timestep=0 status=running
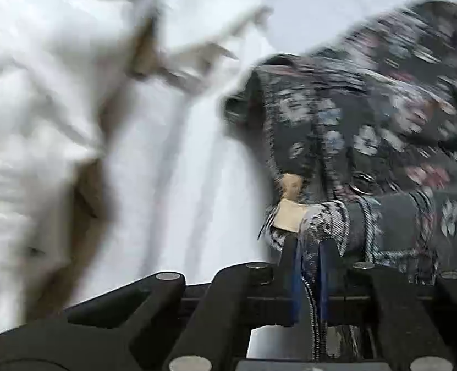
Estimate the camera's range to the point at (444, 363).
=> 5.6 centimetres
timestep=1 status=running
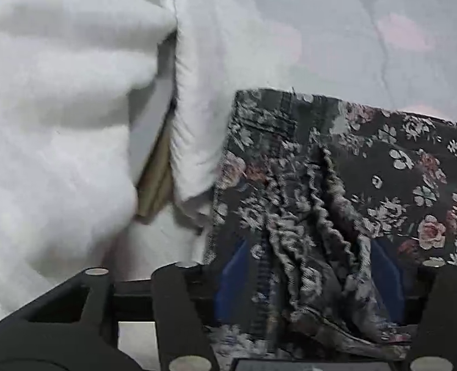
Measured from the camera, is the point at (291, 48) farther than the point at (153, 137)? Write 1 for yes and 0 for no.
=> 1
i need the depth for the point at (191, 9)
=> 23.6 centimetres
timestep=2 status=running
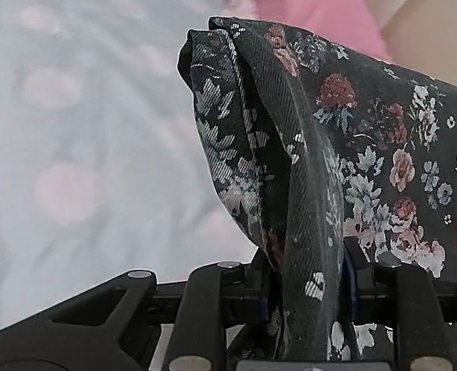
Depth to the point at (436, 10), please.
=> 87.8 centimetres
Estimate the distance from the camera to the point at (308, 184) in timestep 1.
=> 23.5 centimetres
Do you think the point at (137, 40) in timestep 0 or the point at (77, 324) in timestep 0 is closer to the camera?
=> The point at (77, 324) in timestep 0
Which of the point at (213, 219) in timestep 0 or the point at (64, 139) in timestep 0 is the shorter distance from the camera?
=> The point at (64, 139) in timestep 0
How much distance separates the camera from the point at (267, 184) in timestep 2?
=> 11.3 centimetres
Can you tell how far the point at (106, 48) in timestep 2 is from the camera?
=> 52.2 centimetres
